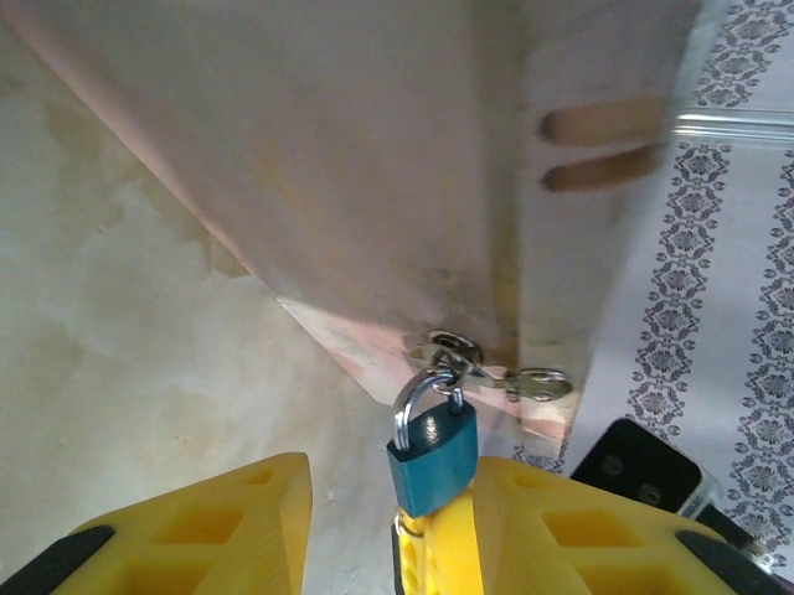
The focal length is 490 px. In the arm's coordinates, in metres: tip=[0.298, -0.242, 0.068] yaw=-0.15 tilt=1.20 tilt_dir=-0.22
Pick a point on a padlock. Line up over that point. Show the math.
Padlock: pixel (432, 456)
Where the gripper would land: (172, 406)
Offset right in the image ≈ 0.024 m
Offset up in the image ≈ -0.017 m
Image right, in the arm's axes = (cos(yaw), sin(yaw)) = (cos(-0.15), sin(-0.15)) = (0.989, -0.149)
Image up, in the arm's axes = (-sin(yaw), cos(yaw)) = (0.149, 0.989)
Move = offset right · image right + offset up · image up = 0.024 · (0.989, -0.149) + (-0.017) · (0.149, 0.989) = (0.021, -0.020) m
Goal = tip + move = (0.298, -0.242) + (0.021, -0.020) = (0.319, -0.262) m
Length of the move = √(0.021² + (-0.020)²) = 0.029 m
Lined up to begin with (within 0.02 m)? 0.029 ≥ 0.02, so no
